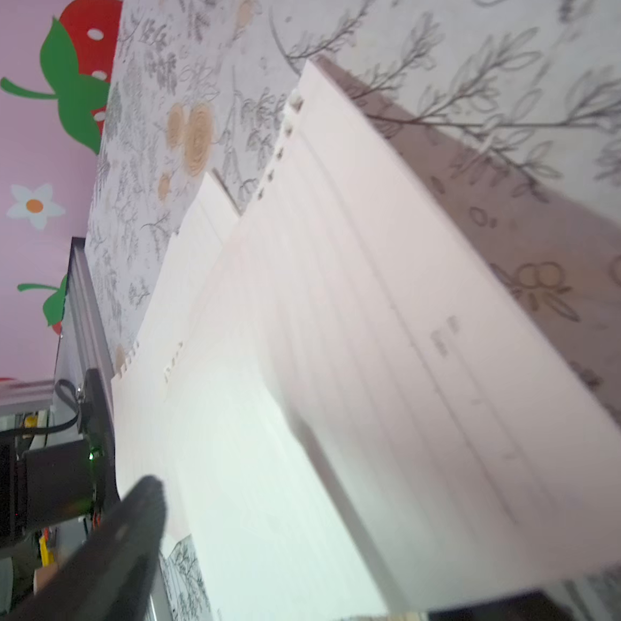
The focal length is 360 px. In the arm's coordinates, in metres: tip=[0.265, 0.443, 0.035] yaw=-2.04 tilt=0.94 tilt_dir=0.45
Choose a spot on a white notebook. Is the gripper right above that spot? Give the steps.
White notebook: at (400, 463)
Where the gripper would land: (352, 469)
Gap right in the picture ≈ 0.017 m
Gap up in the picture ≈ 0.007 m
Picture right, in the arm's axes = (cos(yaw), sin(yaw)) = (cos(-2.04), sin(-2.04)) = (-0.452, -0.892)
Picture up, in the arm's axes = (-sin(yaw), cos(yaw)) = (0.892, -0.452)
Move = gap right × picture right + gap up × picture up = 0.017 × (-0.452, -0.892) + 0.007 × (0.892, -0.452) = (-0.001, -0.018) m
Goal = tip + move = (0.265, 0.443) + (-0.001, -0.018) = (0.264, 0.425) m
Distance to move = √((-0.001)² + (-0.018)²) = 0.018 m
Lined up (within 0.02 m)? 0.018 < 0.02, so yes
